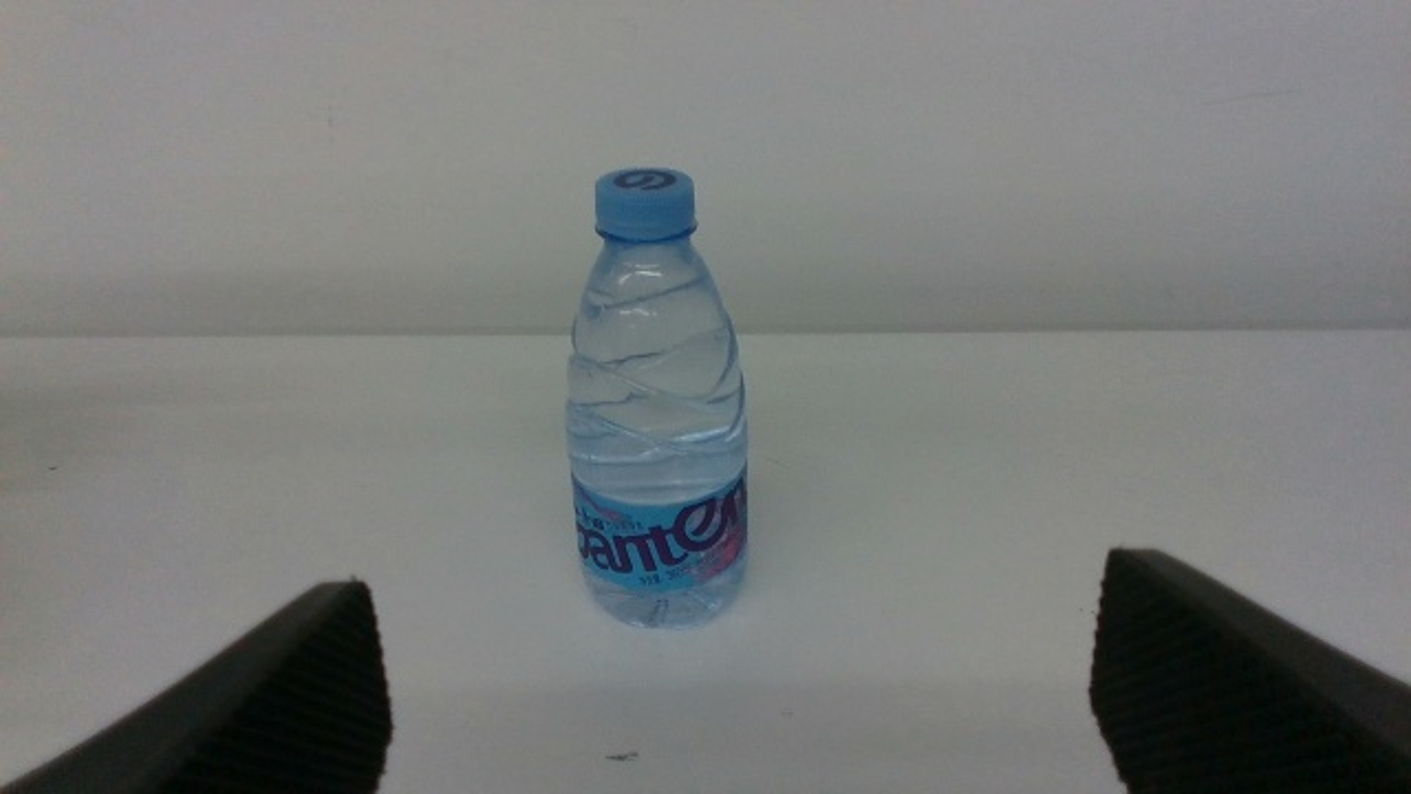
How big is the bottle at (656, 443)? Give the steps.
Physical span: about 16.1 cm
Edge pixels: (656, 168), (656, 625)
Span in the image = 625 - 168 = 457 px
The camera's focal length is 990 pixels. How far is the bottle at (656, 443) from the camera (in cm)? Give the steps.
Distance = focal length * physical span / span in the image = 990 * 16.1 / 457 = 34.9 cm
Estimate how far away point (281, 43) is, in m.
0.550
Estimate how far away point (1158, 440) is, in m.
0.480
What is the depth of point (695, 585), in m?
0.349
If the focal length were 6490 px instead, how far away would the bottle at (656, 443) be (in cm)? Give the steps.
Distance = focal length * physical span / span in the image = 6490 * 16.1 / 457 = 228.6 cm
